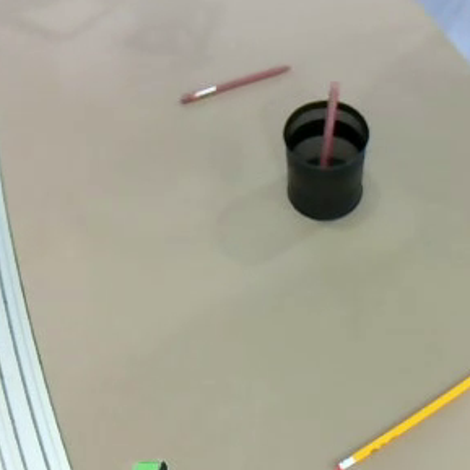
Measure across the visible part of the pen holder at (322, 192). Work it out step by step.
Actual size ≈ 7.3 cm
Edge pixels: (287, 161), (363, 161)
Size in pixels = 363 - 287 = 76 px
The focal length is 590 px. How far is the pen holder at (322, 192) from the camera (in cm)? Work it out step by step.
Distance from the camera = focal length × actual size / size in pixels = 590 × 7.3 / 76 = 56.7 cm
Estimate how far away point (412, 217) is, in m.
0.624
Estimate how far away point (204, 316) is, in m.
0.583
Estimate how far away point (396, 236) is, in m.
0.615
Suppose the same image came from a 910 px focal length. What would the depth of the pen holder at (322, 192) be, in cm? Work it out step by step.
Distance from the camera = focal length × actual size / size in pixels = 910 × 7.3 / 76 = 87.4 cm
